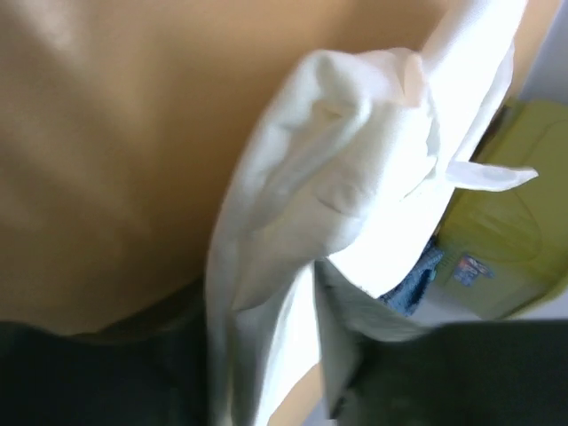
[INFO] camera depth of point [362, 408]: 6 centimetres
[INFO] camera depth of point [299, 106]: 11 centimetres
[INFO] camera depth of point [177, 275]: 13 centimetres
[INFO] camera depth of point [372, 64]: 11 centimetres
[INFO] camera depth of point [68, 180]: 8 centimetres
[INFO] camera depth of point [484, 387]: 3 centimetres
